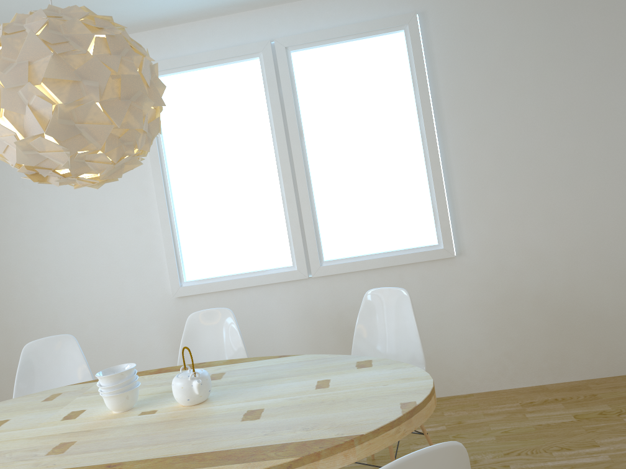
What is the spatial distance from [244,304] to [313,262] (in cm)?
56

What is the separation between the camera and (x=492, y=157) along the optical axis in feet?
11.4

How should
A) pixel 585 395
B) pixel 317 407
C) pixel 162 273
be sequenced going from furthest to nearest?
pixel 162 273, pixel 585 395, pixel 317 407

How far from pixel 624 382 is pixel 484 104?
1911mm

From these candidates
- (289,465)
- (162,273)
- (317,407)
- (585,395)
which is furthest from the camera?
(162,273)

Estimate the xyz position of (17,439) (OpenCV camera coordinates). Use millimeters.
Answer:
(-1071, 740, 2040)

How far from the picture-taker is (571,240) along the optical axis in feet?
11.4

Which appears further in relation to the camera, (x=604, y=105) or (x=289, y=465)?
(x=604, y=105)

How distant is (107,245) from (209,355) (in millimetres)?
1275

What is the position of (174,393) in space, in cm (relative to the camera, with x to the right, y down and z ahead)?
(-52, 59, 209)

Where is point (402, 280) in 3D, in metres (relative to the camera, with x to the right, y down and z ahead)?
(0.58, 0.30, 3.60)

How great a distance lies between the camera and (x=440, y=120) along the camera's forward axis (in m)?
3.49

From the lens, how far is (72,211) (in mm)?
3787

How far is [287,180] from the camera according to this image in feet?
11.7

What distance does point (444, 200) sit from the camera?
349cm

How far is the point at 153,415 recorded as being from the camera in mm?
2051

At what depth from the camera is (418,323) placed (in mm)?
3620

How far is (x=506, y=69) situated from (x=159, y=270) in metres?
2.63

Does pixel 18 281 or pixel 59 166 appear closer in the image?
pixel 59 166

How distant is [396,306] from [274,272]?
1084 millimetres

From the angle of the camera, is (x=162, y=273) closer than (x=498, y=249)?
No

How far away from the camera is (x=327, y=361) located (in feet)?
7.72

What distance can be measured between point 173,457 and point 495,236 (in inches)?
99.0
